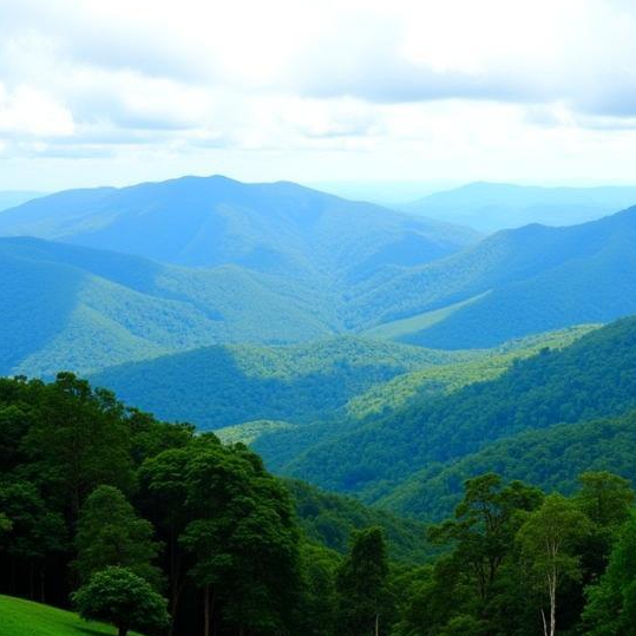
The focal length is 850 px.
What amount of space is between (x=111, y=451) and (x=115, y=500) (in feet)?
28.4

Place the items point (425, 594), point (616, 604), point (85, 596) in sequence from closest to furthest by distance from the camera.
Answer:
point (85, 596)
point (616, 604)
point (425, 594)

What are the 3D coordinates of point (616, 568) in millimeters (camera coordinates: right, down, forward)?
(13443, 11303, 36490)

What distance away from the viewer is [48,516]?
50.1 meters

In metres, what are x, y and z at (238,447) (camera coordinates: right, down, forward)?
(-5.01, 8.54, 56.32)

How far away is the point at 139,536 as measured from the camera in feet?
147

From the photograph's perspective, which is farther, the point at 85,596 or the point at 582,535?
the point at 582,535

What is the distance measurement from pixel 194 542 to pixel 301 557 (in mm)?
7392

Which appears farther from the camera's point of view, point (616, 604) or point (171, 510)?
point (171, 510)

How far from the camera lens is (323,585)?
181 feet

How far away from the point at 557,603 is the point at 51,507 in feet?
102

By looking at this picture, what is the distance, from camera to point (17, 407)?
58057 millimetres

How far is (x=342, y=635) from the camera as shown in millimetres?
61775

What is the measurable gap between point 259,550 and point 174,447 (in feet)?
48.5

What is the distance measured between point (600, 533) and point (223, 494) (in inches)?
943

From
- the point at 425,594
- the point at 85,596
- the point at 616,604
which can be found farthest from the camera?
the point at 425,594

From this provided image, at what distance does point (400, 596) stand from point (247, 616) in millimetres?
19667

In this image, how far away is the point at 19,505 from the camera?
4950cm

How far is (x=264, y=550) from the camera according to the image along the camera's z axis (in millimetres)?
46141

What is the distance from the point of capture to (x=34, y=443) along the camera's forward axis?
178 feet

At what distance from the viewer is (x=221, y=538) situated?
4612 cm

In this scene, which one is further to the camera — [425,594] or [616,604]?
[425,594]

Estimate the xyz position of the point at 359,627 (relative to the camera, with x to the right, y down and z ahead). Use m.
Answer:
(3.10, 23.00, 62.20)
